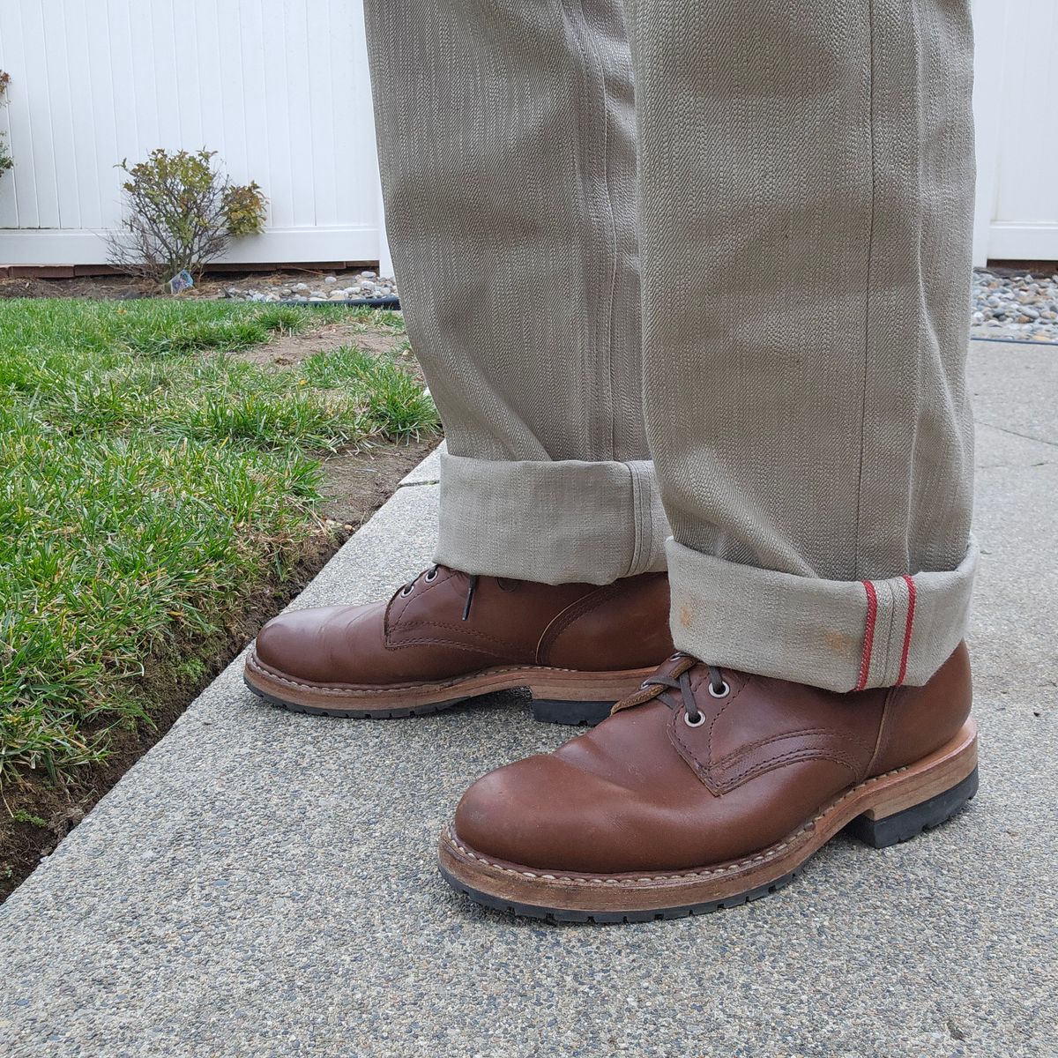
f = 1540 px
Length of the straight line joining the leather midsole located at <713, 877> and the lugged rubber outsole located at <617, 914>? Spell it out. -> Fifty-one millimetres
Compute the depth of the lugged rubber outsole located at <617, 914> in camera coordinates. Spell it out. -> Seven hundred fifty-one millimetres
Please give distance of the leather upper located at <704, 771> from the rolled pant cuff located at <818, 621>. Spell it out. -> Ninety-six millimetres
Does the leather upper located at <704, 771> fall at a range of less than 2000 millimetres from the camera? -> Yes
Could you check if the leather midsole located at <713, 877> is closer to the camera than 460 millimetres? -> No
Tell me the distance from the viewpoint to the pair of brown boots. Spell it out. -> Seven hundred eighty-six millimetres
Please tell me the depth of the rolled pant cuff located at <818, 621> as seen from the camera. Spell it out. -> Seven hundred fifty-four millimetres
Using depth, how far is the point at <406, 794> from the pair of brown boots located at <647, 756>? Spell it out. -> One hundred fifty-seven millimetres
